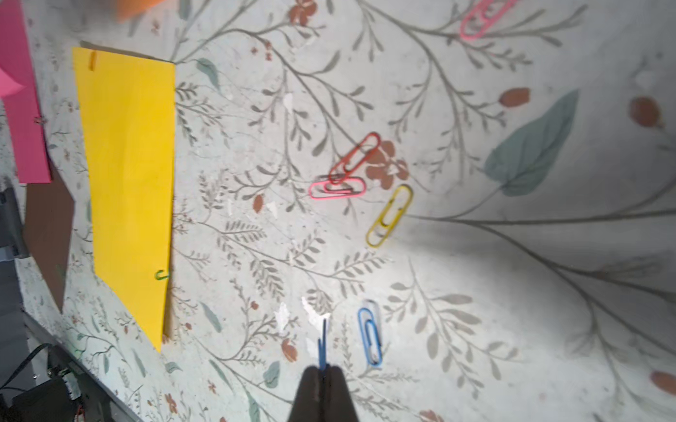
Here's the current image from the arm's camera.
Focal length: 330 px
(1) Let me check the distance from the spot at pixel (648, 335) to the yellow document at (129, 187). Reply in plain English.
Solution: About 31.4 cm apart.
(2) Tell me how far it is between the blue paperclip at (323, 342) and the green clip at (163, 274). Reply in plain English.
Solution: The distance is about 15.5 cm.
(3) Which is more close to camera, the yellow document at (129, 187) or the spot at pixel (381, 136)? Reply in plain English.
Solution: Going with the spot at pixel (381, 136).
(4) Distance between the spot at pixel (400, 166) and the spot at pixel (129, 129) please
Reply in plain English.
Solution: Around 22.2 cm, point to point.
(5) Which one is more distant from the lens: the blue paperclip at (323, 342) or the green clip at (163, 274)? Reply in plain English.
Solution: The green clip sits farther back.
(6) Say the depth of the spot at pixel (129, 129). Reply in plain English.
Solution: Around 24.4 cm.
